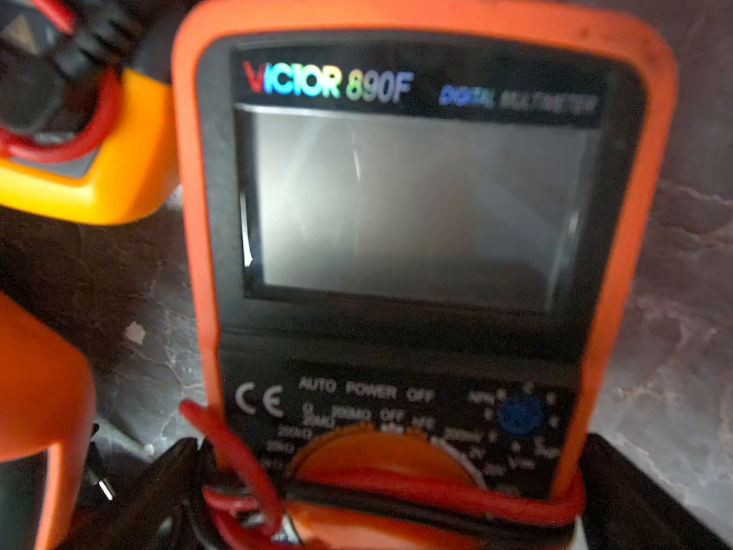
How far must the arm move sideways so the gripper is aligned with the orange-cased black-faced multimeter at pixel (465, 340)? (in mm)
right: 14
